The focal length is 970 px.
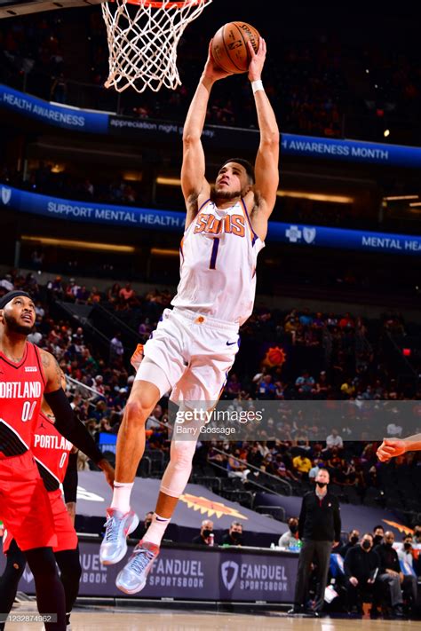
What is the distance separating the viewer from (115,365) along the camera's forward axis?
23375 mm

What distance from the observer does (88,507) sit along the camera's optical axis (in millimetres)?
15086

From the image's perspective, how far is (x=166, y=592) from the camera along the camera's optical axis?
14.1 meters

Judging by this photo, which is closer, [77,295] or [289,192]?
[77,295]

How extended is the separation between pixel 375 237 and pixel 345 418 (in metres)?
11.2

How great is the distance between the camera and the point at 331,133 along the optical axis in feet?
107

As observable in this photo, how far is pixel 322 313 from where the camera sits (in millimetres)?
32188

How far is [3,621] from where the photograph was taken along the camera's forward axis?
715 centimetres

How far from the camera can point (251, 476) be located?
20.1 m

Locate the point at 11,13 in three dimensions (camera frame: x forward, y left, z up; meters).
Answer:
(6.85, 1.40, 2.12)

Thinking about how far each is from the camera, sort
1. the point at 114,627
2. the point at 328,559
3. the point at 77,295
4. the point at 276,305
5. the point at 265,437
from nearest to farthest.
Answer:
the point at 114,627 < the point at 328,559 < the point at 265,437 < the point at 77,295 < the point at 276,305

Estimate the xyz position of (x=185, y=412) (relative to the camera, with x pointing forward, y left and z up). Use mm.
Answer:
(5855, 152, -582)

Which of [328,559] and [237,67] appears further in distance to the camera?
[328,559]

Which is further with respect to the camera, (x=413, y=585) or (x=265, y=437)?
(x=265, y=437)

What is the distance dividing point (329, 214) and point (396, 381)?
8516 millimetres

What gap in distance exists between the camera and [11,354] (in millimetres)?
6734

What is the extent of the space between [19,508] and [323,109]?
28912mm

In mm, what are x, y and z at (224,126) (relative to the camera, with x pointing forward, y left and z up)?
(31500, -446, 6123)

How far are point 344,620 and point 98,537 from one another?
138 inches

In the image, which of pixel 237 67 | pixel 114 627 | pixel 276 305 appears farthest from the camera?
pixel 276 305

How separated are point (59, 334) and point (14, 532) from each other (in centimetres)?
1650

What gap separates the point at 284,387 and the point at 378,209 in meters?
13.5

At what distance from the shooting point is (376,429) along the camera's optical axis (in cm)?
2392
